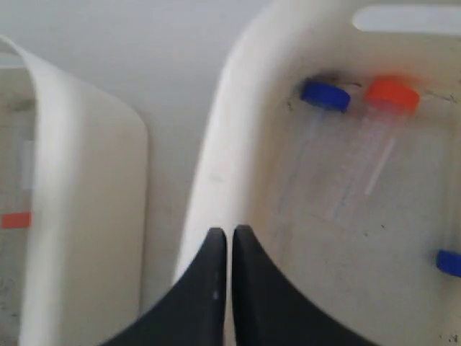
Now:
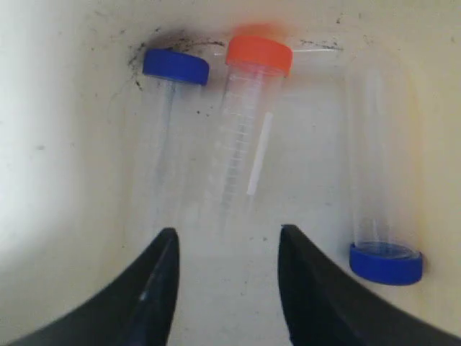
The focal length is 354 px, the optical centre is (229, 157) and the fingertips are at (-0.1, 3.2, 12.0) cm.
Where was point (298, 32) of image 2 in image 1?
[426, 84]
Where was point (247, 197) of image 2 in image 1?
[361, 199]
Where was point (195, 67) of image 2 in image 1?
[342, 99]
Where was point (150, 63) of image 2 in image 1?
[311, 92]
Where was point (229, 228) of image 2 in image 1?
[340, 221]
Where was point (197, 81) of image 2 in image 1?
[340, 109]
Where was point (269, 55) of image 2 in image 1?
[403, 97]
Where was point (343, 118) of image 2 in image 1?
[450, 153]
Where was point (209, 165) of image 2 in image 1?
[338, 169]
